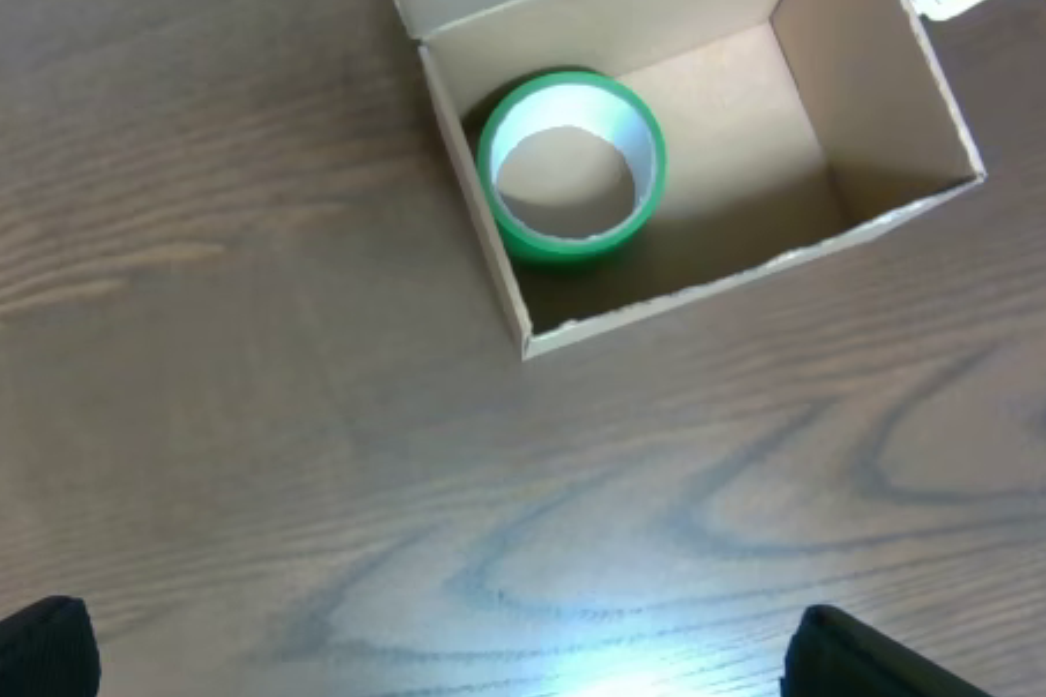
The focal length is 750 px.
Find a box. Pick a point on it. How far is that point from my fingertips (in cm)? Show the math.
Where the fingertips would meet: pixel (426, 643), depth: about 9.5 cm
Box: pixel (770, 51), depth: about 40.0 cm
Ahead = object depth - fingertip depth = 40.0 - 9.5 = 30.5 cm
Right of the fingertips: about 18.1 cm
Down from the fingertips: about -20.9 cm
Total distance = sqrt(ahead^2 + right^2 + down^2) = sqrt(30.5^2 + 18.1^2 + (-20.9)^2) = 41.2 cm
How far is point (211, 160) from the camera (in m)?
0.427
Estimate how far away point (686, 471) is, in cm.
38.7
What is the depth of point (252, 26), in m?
0.432
